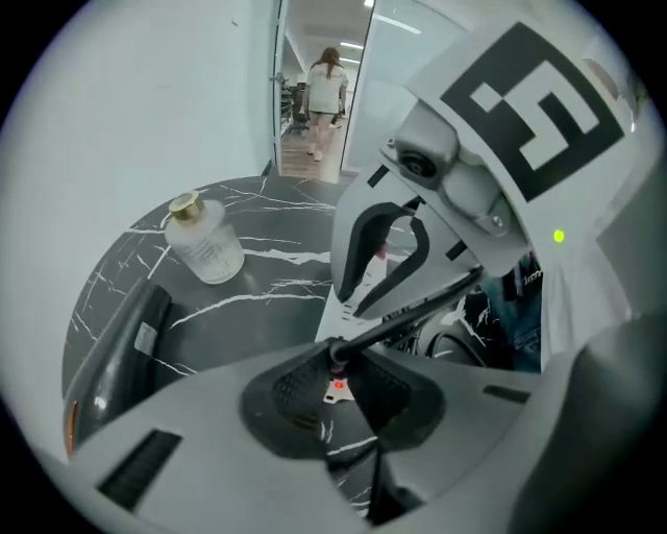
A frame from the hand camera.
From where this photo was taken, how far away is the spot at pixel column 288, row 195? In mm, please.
286 millimeters, roughly.
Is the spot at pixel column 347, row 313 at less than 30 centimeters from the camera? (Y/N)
Y
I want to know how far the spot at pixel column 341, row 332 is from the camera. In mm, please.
The spot at pixel column 341, row 332 sits about 144 millimeters away.
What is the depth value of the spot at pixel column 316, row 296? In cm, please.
Around 18.2 centimeters.
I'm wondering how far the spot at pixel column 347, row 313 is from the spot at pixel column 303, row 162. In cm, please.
Around 253.6 centimeters, point to point.
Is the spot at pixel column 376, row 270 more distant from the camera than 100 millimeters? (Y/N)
Y
